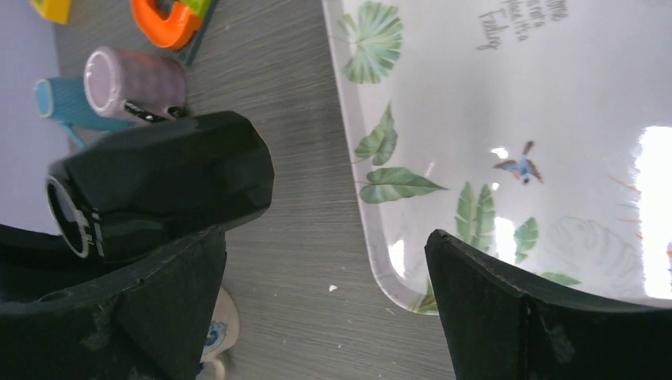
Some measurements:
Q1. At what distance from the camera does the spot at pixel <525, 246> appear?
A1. Around 25.2 cm.

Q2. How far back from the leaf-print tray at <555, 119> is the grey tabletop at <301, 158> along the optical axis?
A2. My estimate is 12.6 cm.

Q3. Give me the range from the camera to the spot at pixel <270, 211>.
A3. Around 38.9 cm.

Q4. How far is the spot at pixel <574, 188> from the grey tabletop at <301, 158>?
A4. I get 23.7 cm.

